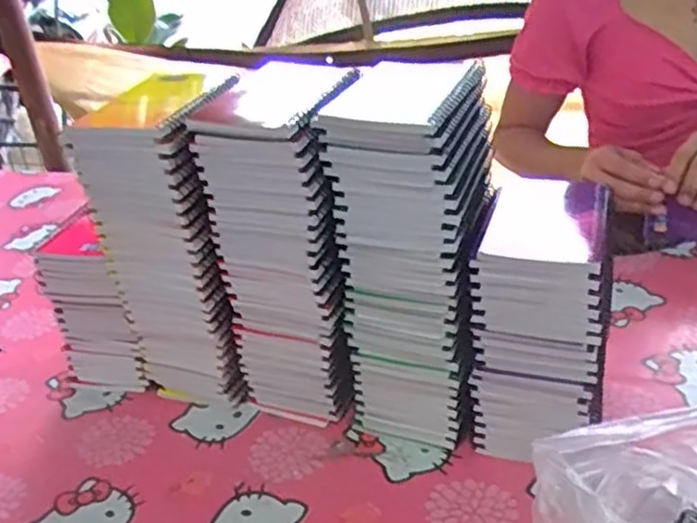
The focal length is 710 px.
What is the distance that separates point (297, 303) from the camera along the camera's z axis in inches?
21.71

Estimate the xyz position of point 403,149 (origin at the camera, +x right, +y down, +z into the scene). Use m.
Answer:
(0.037, -0.075, 0.476)

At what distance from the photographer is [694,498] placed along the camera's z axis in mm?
426

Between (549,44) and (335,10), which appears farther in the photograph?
(335,10)

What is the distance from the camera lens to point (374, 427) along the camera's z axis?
2.001ft

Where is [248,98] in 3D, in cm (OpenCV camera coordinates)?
(-7.6, -12.3, 53.5)

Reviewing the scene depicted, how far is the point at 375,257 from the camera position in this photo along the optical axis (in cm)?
52.7

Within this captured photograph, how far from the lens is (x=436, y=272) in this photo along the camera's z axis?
512 mm

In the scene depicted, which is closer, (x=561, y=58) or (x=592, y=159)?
(x=592, y=159)

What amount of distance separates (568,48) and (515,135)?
15.8cm

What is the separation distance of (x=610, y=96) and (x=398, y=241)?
2.008 ft

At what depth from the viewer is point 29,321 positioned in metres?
0.825

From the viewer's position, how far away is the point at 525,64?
1.037m

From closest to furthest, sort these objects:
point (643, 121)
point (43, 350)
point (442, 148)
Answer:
1. point (442, 148)
2. point (43, 350)
3. point (643, 121)

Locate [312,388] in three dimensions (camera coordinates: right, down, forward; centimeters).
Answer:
(-3.1, 10.9, 60.8)

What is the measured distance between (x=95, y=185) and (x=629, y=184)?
0.608 meters

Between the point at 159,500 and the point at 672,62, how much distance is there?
818 mm

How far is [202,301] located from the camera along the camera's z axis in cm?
56.9

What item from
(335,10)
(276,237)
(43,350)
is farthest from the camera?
(335,10)

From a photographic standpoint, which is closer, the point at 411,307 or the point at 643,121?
the point at 411,307

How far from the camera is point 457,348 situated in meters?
0.542

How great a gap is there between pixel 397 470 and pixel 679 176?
476 millimetres

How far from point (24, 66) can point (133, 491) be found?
1253mm
